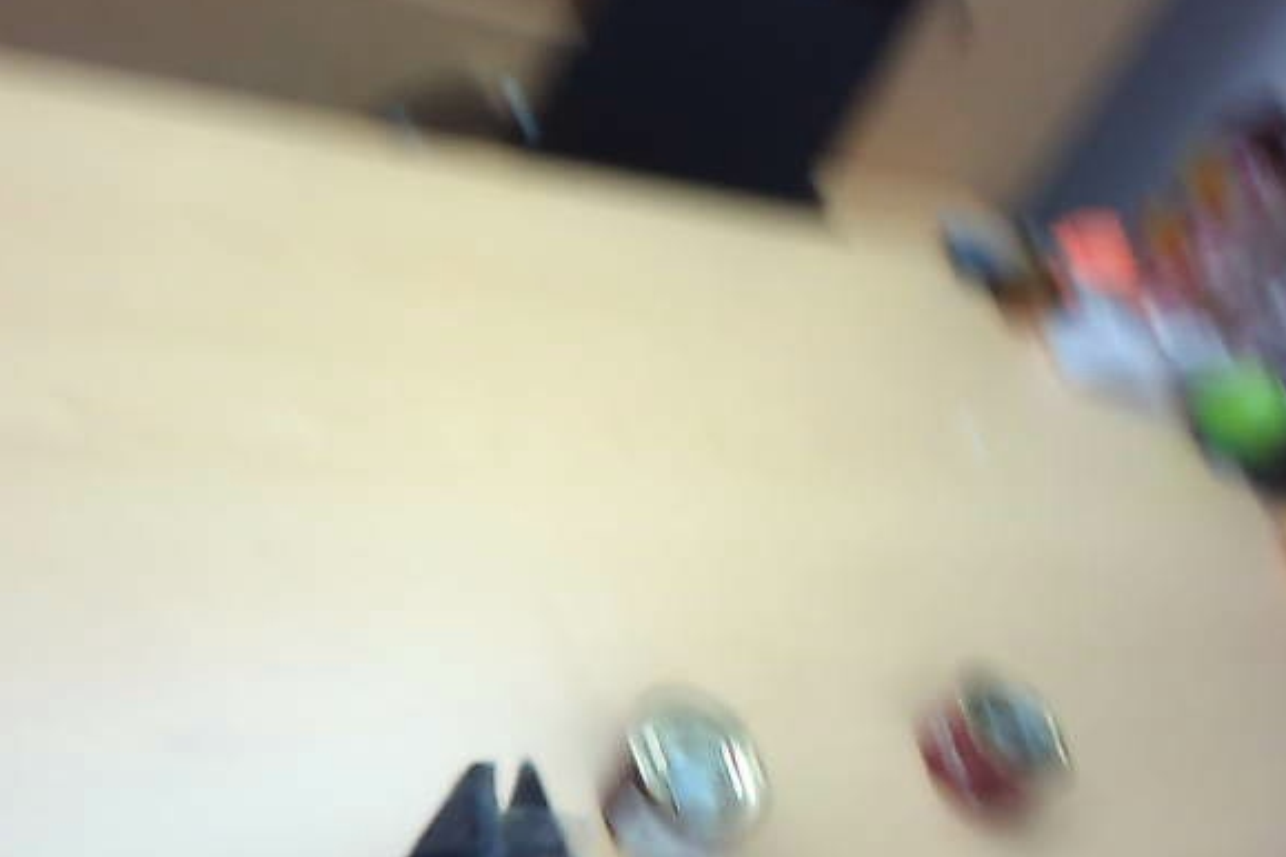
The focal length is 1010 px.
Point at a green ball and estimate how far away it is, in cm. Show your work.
Pixel: (1240, 407)
Endpoints: (1241, 365), (1241, 462)
Size in the image = 462 - 365 = 97 px
Actual size: about 9.4 cm
Depth = focal length * actual size / size in the image = 1010 * 9.4 / 97 = 97.9 cm
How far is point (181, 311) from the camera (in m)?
0.543
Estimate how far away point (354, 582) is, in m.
0.435
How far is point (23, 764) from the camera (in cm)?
32.3
